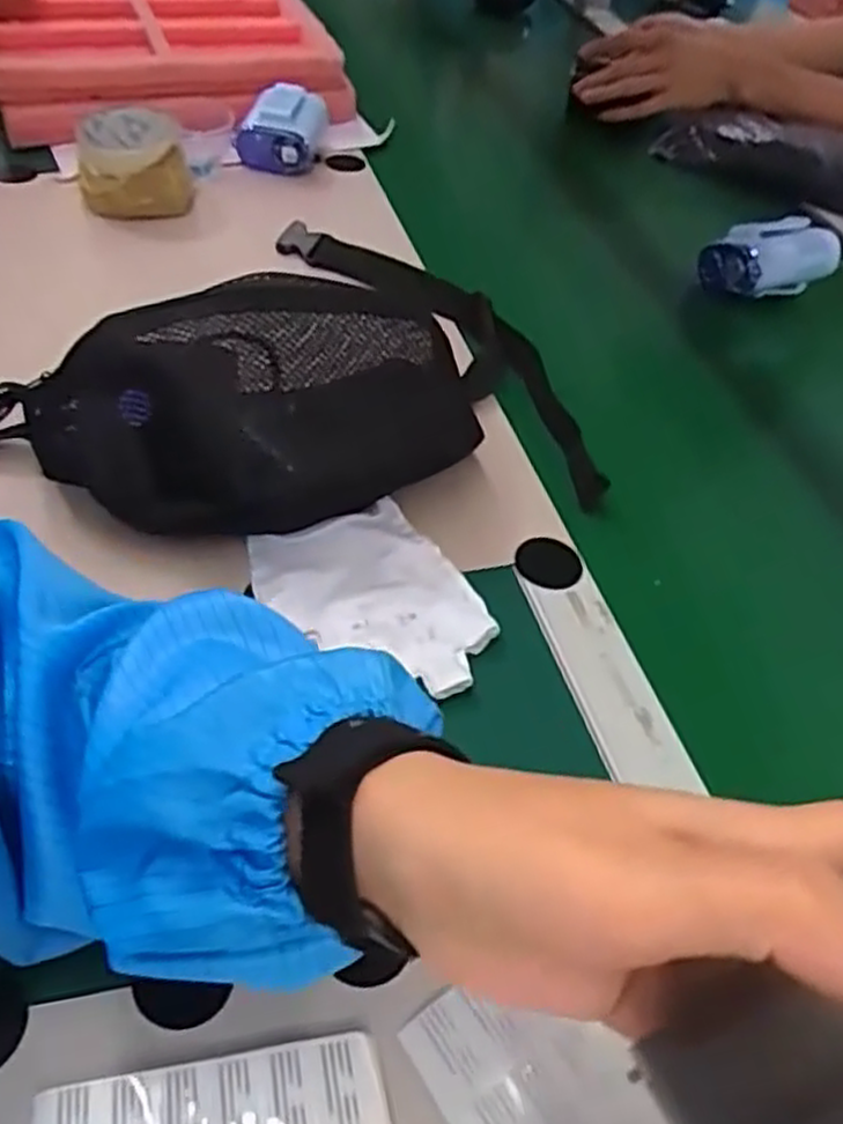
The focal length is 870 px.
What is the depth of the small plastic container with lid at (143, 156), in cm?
71.9
